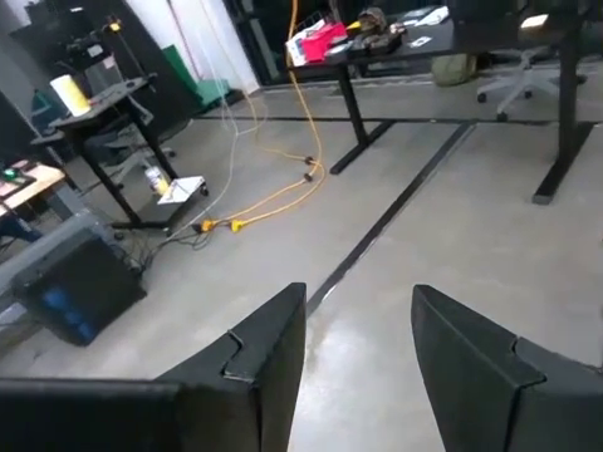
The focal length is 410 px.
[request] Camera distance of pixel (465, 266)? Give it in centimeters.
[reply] 177.3 centimeters
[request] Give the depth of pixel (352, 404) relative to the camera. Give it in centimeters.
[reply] 147.3 centimeters
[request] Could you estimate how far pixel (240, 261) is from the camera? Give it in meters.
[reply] 2.415 meters
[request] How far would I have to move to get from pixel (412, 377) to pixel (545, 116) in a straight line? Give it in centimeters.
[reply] 193.4 centimeters
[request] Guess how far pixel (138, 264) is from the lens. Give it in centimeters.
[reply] 276.3 centimeters
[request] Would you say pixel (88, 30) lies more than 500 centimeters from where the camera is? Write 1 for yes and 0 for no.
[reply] 0
